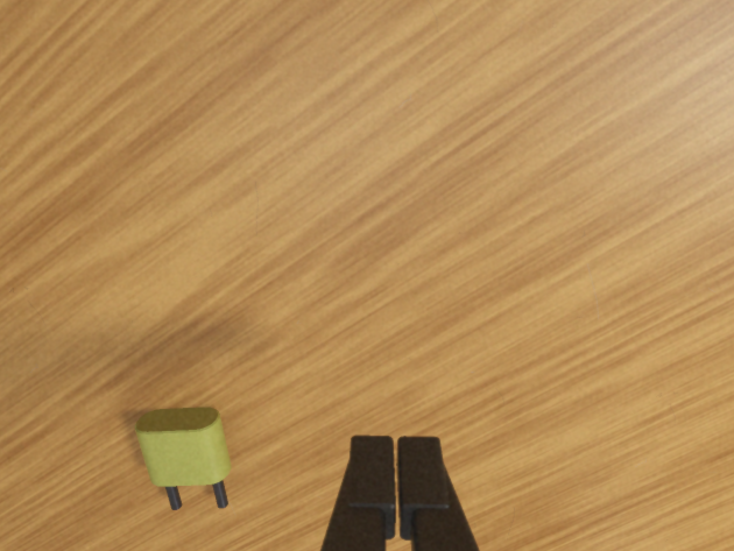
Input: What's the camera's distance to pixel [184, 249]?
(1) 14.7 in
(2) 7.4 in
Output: 2
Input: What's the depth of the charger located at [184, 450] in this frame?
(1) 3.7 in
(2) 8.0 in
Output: 2
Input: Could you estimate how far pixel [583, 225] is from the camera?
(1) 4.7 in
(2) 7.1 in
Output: 2
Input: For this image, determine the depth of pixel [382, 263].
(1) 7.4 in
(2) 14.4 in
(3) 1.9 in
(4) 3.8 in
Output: 1
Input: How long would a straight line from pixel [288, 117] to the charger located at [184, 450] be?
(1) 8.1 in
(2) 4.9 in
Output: 2
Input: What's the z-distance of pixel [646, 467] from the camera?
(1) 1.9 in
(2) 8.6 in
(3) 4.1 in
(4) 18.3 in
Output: 2
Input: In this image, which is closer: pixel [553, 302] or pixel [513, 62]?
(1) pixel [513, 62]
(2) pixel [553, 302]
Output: 1
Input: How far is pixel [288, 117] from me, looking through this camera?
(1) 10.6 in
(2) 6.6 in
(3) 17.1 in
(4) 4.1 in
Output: 2
